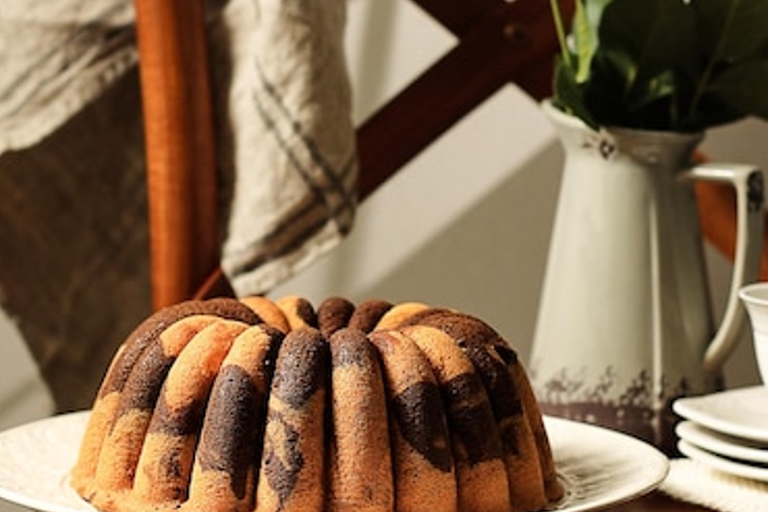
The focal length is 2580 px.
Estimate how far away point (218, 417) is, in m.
1.040
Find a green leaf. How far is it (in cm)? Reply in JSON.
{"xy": [646, 54], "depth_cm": 134.5}
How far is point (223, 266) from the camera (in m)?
1.550
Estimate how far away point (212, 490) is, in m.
1.029
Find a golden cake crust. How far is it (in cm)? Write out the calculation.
Position in the image: (316, 417)
Edge pixels: (92, 417), (540, 421)
Size in pixels = √((540 − 92)² + (421 − 417)²) = 448 px
True size ≈ 18.2 cm
Depth = focal length × true size ÷ size in pixels = 2580 × 18.2 ÷ 448 = 104.8 cm
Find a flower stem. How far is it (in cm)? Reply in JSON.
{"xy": [555, 7], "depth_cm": 133.7}
